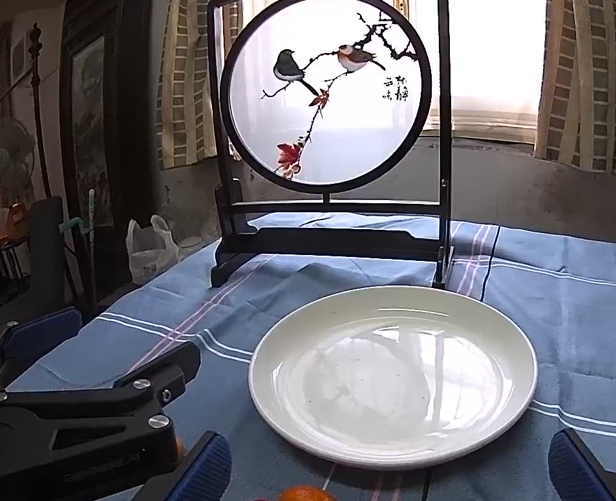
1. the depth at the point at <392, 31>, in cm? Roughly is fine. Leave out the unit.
46
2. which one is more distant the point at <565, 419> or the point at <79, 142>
point at <79, 142>
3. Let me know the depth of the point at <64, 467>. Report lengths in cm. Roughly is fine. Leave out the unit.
9
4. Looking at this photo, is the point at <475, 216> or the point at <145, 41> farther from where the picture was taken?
point at <145, 41>
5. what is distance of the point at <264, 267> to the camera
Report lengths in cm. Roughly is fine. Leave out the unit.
63
